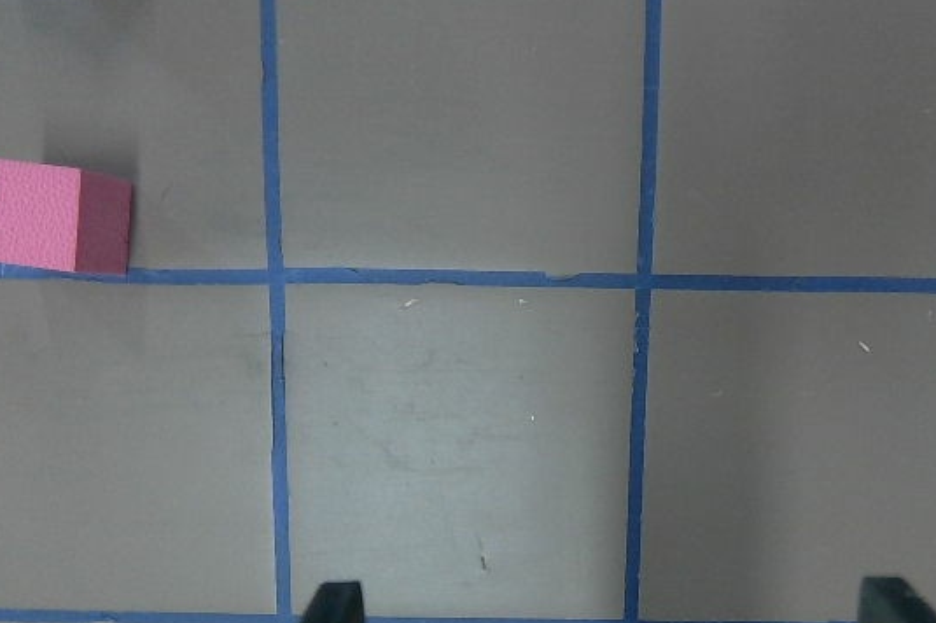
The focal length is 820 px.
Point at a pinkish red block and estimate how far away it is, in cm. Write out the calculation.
Location: (44, 214)
Endpoints: (46, 268), (58, 166)
Apparent size = sqrt((58 - 46)^2 + (268 - 166)^2) = 103 px
True size ≈ 5.9 cm
Distance from the camera = focal length * true size / apparent size = 820 * 5.9 / 103 = 47.0 cm
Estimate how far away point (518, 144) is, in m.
0.52
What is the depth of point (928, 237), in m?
0.53
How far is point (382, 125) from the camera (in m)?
0.52
